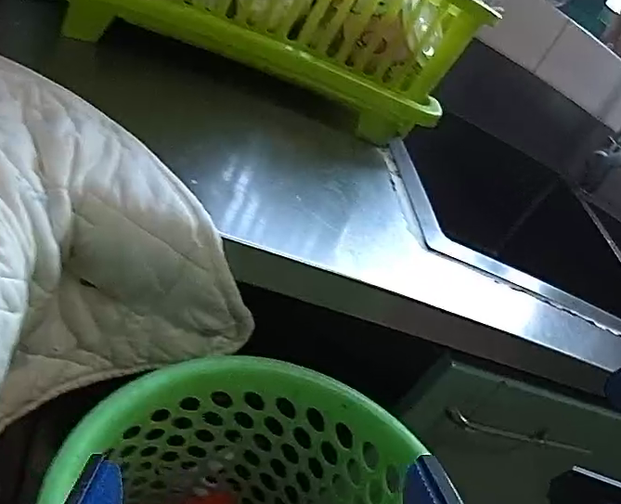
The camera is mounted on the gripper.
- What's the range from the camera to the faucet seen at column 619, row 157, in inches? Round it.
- Roughly 31 inches.
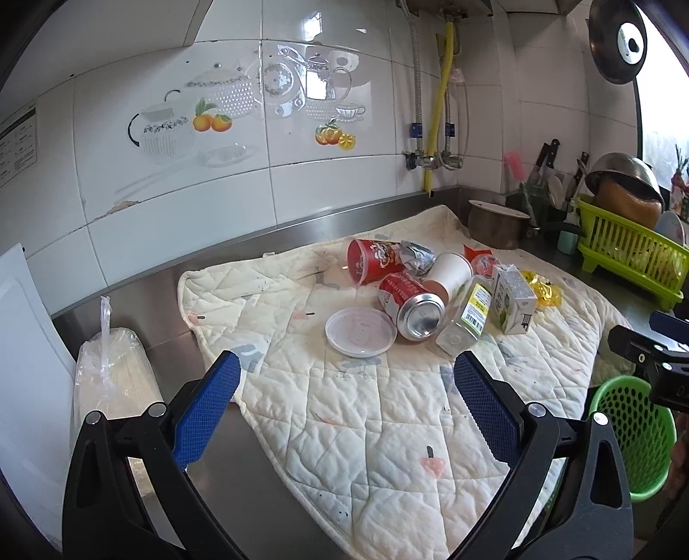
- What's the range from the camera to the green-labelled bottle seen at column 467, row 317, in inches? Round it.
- Roughly 12 inches.
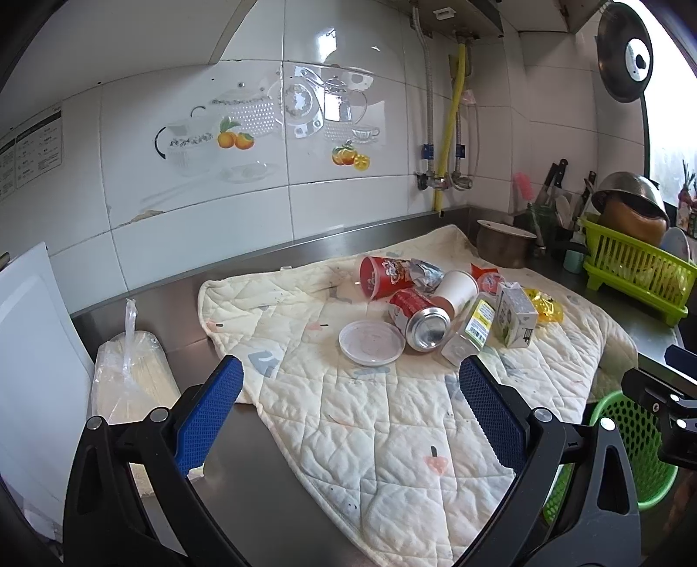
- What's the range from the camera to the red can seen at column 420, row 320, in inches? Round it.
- Roughly 13 inches.
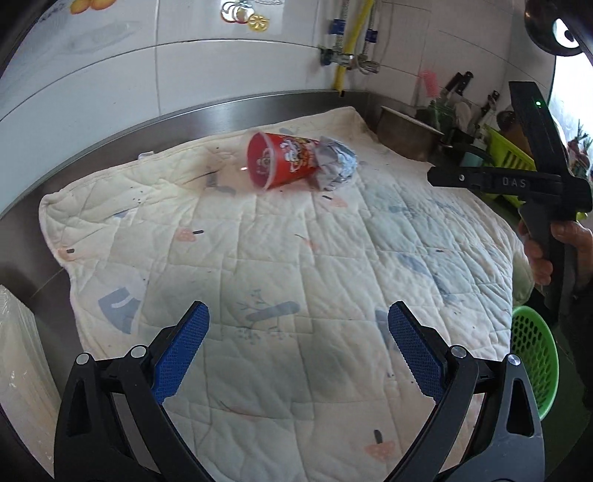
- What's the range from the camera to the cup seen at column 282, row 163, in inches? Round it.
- Roughly 11 inches.
